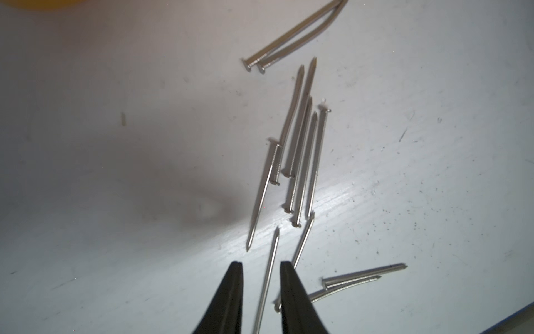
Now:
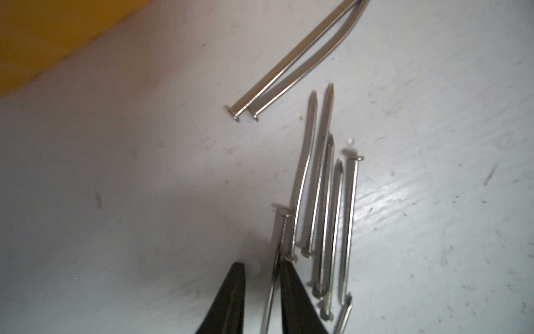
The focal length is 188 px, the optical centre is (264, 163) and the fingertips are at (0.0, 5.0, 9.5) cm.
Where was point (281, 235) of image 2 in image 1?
[271, 162]
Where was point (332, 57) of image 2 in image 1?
[317, 40]
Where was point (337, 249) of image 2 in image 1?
[308, 177]
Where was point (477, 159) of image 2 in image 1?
[395, 125]
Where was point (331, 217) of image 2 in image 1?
[306, 152]
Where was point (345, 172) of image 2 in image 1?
[318, 121]
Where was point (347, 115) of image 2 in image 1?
[322, 82]
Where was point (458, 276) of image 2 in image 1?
[380, 202]
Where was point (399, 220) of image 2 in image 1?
[348, 160]
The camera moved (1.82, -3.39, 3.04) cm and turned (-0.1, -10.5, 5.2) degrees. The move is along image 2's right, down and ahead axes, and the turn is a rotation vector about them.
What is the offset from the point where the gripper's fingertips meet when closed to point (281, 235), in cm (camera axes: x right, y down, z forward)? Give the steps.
Same point in image 1: (271, 162)
Lens distortion: small
With the camera's turn undone = (271, 162) rotated by (0.1, 10.5, -5.2) degrees = (306, 159)
Shift in y = 159 - 235 = -76 px
Pixels from centre = 159 - 163 = -4 px
Depth = (focal length × move down - pixels from centre × move ahead) / shift = (188 × (-3.39) - (-4) × 3.04) / (-76) = (-637.32 - (-12.16)) / (-76) = -625.16 / (-76) = 8.2 cm
Right of the camera ≈ 0.7 cm
Down from the camera ≈ 3.0 cm
Offset = (right, down, depth) - fingertips = (0.7, 3.0, 8.2) - (0.0, 5.0, 9.5) = (0.7, -2.0, -1.3) cm
If I closed now, would that point be between the fingertips? no
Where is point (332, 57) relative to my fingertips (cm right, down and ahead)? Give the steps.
Same point in image 1: (317, 40)
Lens distortion: small, but non-square pixels can throw off triangulation
Depth ≈ 7.7 cm
Right of the camera ≈ 2.8 cm
Down from the camera ≈ -4.1 cm
Offset = (right, down, depth) - fingertips = (2.8, -4.1, 7.7) - (0.0, 5.0, 9.5) = (2.8, -9.1, -1.8) cm
If I closed now, would that point be between the fingertips? no
